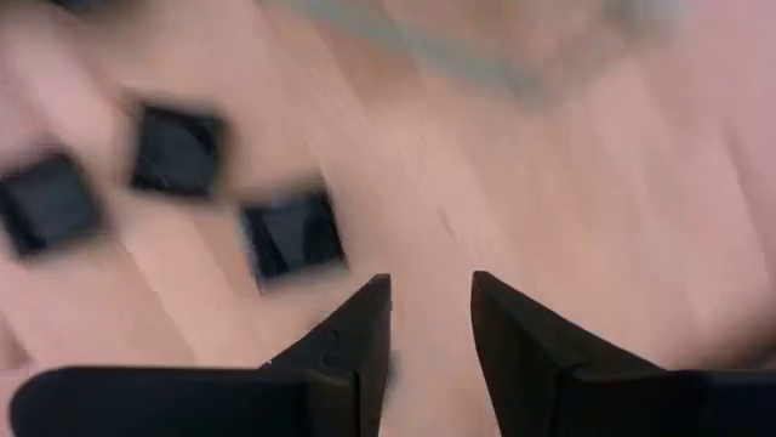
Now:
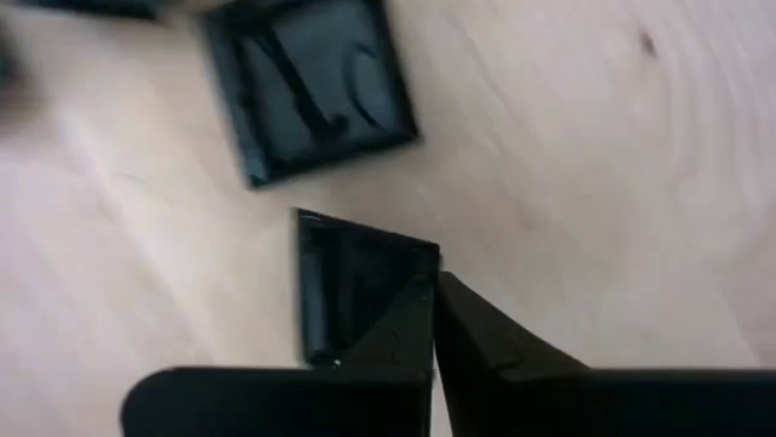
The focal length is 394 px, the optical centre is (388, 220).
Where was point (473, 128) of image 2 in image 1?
[364, 243]
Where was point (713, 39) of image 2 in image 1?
[464, 206]
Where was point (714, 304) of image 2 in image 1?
hidden
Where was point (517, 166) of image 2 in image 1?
[386, 262]
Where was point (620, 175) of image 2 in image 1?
[433, 264]
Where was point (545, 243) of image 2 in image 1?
[402, 298]
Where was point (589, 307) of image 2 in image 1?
[426, 329]
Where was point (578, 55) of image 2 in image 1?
[410, 211]
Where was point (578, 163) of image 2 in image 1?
[414, 259]
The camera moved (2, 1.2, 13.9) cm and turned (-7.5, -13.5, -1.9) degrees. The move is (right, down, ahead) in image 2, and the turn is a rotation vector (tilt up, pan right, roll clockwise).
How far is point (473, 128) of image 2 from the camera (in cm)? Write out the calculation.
Same point in image 1: (364, 243)
Lens distortion: small
With the camera's turn undone = (364, 243) rotated by (7.5, 13.5, 1.9) degrees = (458, 192)
Shift in y = 192 - 128 = 64 px
Pixels from centre = 192 - 220 = -28 px
Depth = (focal length × move down - pixels from centre × move ahead) / shift = (394 × 1.2 - (-28) × 13.9) / 64 = (472.8 - (-389.2)) / 64 = 862 / 64 = 13.5 cm
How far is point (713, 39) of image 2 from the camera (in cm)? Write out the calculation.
Same point in image 1: (464, 206)
Lens distortion: small
With the camera's turn undone = (464, 206) rotated by (7.5, 13.5, 1.9) degrees = (570, 155)
Shift in x = 570 - 713 = -143 px
Pixels from centre = 570 - 388 = 182 px
Depth = (focal length × move right - pixels from centre × move ahead) / shift = (394 × 2 - 182 × 13.9) / (-143) = (788 - 2529.8) / (-143) = -1741.8 / (-143) = 12.2 cm
